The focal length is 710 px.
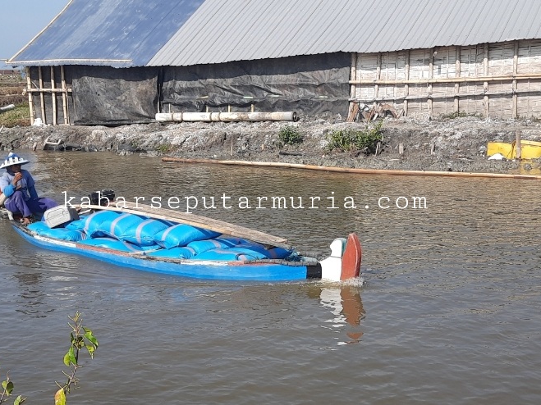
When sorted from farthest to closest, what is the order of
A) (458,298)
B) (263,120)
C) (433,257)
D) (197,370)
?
1. (263,120)
2. (433,257)
3. (458,298)
4. (197,370)

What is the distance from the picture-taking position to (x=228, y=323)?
9.24 meters

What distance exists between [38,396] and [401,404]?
3.71m

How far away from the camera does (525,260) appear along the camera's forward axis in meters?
11.7

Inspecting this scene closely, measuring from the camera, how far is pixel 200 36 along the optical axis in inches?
1187

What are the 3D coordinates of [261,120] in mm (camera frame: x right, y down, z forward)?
(-347, -3116, 27256)

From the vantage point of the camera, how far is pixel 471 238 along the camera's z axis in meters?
13.1

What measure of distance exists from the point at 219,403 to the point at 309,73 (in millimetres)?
21296

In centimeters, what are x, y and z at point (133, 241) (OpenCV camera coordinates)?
(-231, 66, 1195)

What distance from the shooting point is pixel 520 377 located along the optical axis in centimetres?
771

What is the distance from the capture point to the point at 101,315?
31.4ft

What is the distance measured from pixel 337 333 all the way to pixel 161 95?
23.1 m

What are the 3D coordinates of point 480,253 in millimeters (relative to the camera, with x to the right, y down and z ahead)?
(3513, 858, 12093)

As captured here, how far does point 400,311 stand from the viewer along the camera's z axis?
376 inches

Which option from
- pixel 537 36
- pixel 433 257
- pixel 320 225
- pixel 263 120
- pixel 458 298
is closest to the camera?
pixel 458 298

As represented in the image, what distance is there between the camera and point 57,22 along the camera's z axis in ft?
113

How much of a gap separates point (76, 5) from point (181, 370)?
102 feet

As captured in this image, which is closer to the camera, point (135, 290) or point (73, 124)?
point (135, 290)

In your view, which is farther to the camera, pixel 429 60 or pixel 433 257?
pixel 429 60

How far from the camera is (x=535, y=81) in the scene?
77.0 ft

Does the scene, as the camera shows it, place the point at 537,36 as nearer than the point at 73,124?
Yes

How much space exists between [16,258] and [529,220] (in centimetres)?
982

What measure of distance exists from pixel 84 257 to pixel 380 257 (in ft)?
16.7
